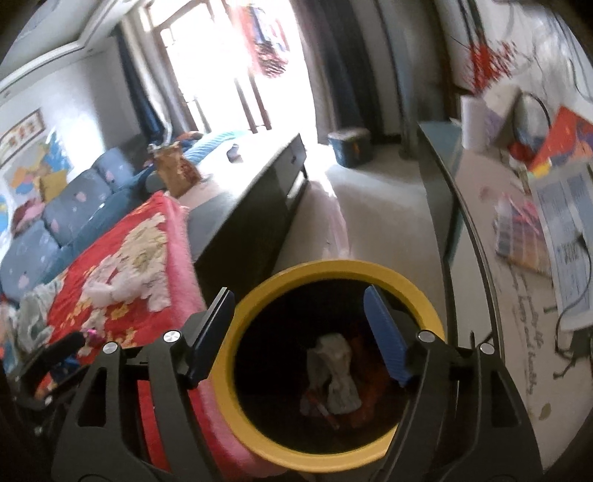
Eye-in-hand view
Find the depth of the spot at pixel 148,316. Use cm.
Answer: 24.6 cm
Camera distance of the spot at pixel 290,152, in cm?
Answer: 127.3 cm
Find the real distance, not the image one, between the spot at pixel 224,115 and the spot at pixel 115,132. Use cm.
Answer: 172.3 cm
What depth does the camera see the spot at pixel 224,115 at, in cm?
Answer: 235.7 cm
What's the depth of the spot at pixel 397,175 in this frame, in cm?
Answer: 141.6 cm
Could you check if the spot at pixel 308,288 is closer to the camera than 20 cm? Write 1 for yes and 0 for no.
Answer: 0
